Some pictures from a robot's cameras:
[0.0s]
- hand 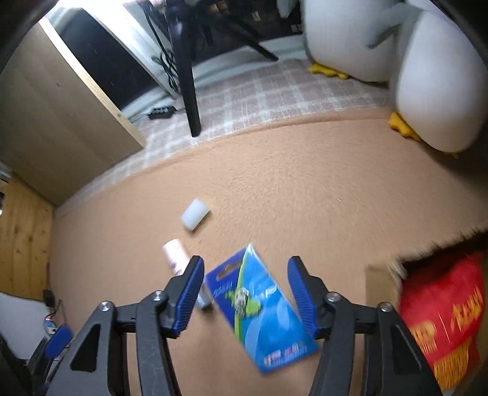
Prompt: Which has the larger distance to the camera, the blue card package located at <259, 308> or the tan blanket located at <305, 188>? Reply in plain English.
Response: That would be the tan blanket.

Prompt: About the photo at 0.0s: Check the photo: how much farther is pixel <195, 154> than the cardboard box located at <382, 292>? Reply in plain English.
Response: 5.7 in, approximately.

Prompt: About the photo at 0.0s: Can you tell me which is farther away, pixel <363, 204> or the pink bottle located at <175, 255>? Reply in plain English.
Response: It would be the pink bottle located at <175, 255>.

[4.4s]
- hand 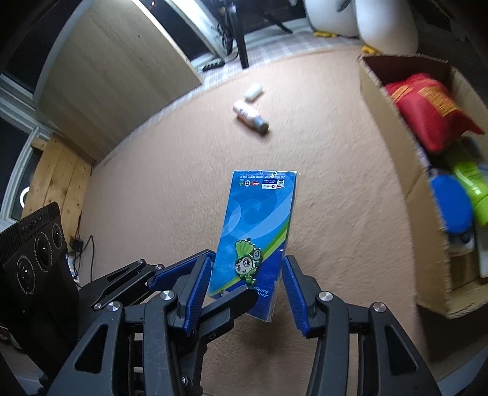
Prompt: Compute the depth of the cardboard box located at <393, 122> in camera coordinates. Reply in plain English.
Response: It's 4.5 in away.

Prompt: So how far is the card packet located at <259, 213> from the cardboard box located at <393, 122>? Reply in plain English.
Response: Estimated: 5.8 in.

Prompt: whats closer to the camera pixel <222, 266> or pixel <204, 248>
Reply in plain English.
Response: Closer: pixel <222, 266>

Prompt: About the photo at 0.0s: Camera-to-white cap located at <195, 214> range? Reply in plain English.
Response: Depth: 7.3 in.

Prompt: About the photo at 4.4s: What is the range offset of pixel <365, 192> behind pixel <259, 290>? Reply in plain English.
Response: 1.4 in.

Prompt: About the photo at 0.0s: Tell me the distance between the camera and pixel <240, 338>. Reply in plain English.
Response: 5.5 in from the camera.

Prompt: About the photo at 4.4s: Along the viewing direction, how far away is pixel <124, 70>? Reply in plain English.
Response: Close to 11.7 in.

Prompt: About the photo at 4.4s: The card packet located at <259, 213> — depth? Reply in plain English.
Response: About 5.2 in from the camera.

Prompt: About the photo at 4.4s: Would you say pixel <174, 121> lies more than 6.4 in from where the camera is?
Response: Yes

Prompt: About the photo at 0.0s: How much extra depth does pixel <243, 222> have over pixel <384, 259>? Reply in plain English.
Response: Roughly 2.1 in.

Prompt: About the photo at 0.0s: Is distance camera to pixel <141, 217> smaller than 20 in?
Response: Yes

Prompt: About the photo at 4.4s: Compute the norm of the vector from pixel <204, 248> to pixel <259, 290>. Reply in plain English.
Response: Somewhere around 4.6 in.

